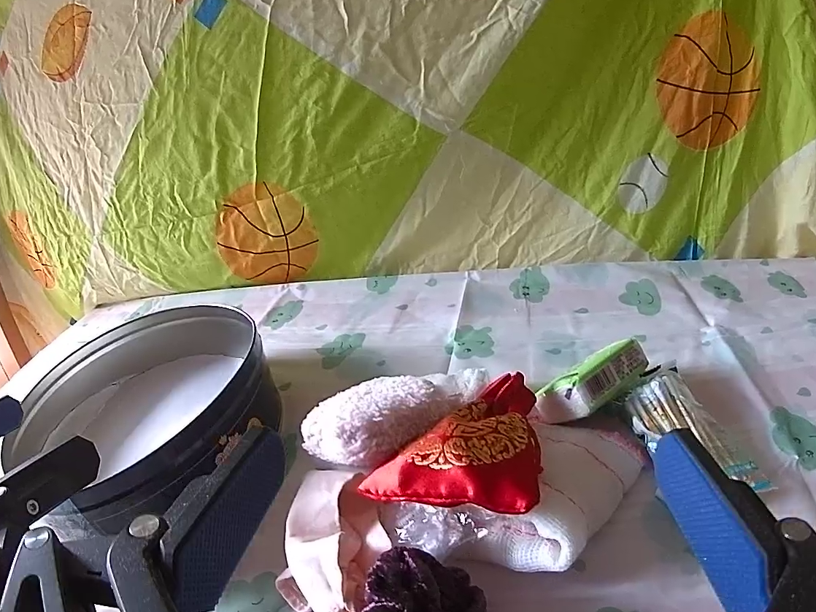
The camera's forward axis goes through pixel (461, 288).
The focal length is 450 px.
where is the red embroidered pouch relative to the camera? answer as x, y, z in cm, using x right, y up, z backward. [-0.2, -7.2, -18.4]
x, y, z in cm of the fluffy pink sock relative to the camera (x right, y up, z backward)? [-4.4, -5.6, -20.9]
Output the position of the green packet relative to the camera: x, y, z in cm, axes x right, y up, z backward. [8.4, -4.9, -26.8]
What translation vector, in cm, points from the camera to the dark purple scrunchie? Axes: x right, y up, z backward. [-1.7, -12.1, -14.5]
